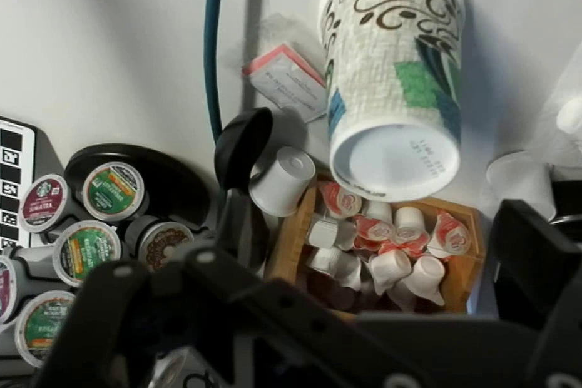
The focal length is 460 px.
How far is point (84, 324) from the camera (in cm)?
9.0
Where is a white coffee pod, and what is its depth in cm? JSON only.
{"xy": [278, 185], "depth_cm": 38.3}
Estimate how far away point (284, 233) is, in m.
0.439
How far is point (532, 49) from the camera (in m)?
0.296
